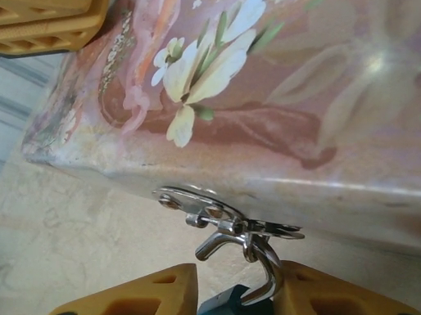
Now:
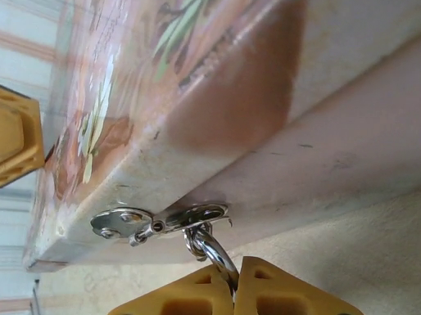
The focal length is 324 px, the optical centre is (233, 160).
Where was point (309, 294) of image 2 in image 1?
on the gripper
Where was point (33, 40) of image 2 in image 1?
out of view
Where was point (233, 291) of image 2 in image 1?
on the gripper
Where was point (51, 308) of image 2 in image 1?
out of view
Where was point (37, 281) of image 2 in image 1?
out of view
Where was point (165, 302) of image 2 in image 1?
on the gripper
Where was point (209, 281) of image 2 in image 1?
on the gripper
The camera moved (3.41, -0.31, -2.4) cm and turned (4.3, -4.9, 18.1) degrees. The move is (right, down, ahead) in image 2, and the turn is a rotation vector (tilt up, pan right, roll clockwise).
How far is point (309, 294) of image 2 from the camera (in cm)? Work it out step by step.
Match in image 1: it moves with the camera, so can't triangulate
Estimated depth ≈ 7.2 cm
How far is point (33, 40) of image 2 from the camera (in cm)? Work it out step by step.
Match in image 1: out of view, so can't triangulate
Estimated depth ≈ 65.9 cm
